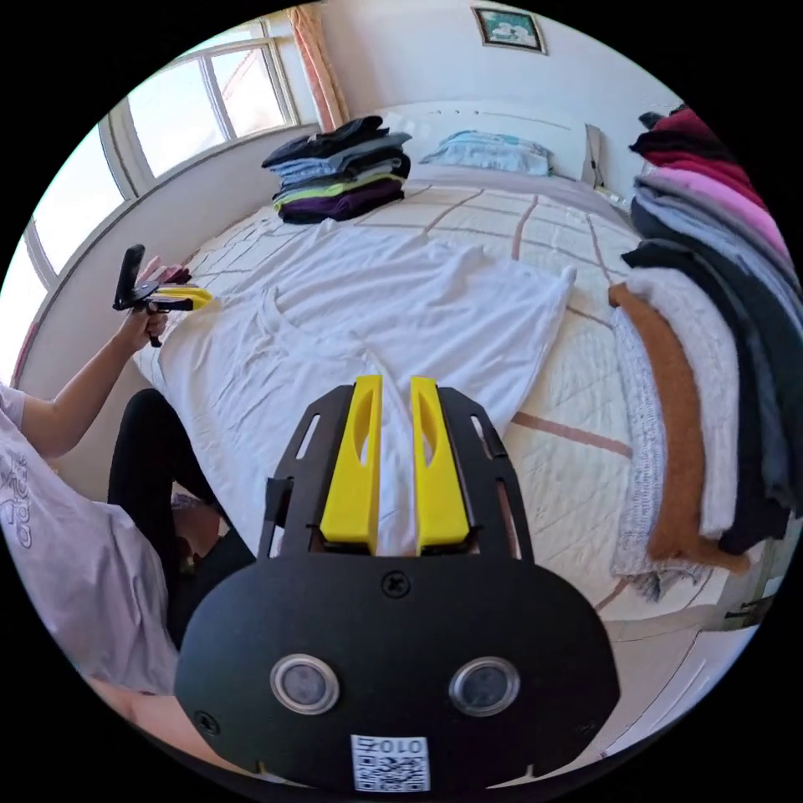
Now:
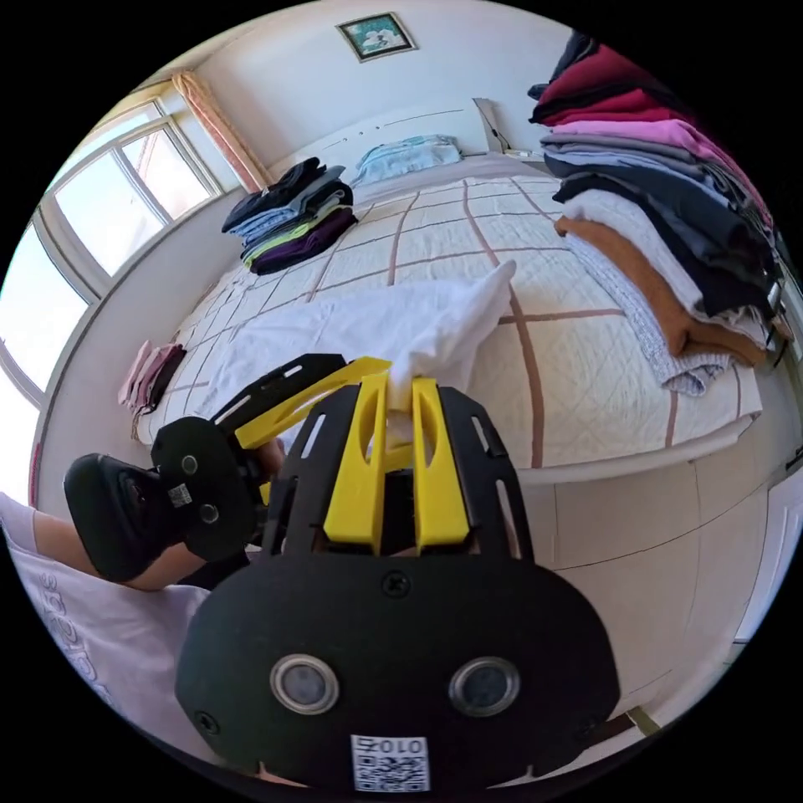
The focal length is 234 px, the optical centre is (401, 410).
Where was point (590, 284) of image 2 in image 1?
[612, 390]
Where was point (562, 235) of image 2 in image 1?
[612, 305]
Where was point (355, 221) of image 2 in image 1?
[401, 197]
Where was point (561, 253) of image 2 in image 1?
[600, 330]
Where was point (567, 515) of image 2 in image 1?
hidden
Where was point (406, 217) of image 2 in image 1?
[450, 212]
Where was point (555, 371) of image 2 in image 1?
hidden
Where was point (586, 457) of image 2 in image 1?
hidden
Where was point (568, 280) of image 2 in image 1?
[588, 373]
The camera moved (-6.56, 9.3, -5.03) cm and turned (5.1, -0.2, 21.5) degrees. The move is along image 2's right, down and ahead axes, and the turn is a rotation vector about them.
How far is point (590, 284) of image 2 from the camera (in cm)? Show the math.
In image 1: (612, 390)
Lens distortion: too large to triangulate
Depth ≈ 23.5 cm
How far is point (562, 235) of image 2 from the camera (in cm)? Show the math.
In image 1: (612, 305)
Lens distortion: too large to triangulate
Depth ≈ 28.7 cm
